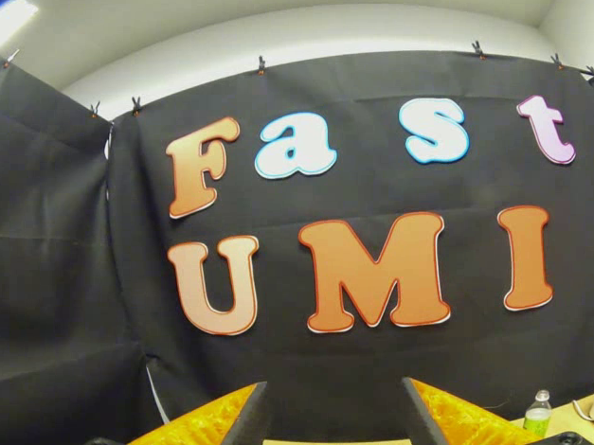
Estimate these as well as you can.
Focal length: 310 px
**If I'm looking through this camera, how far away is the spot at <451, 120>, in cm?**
74.1 cm

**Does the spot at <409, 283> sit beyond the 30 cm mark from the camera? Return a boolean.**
true

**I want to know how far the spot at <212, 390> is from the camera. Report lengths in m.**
0.838 m

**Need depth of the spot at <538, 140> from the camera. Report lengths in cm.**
65.6 cm

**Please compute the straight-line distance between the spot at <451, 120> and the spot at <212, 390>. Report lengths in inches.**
47.8 in

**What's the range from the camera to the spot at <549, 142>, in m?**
0.643 m

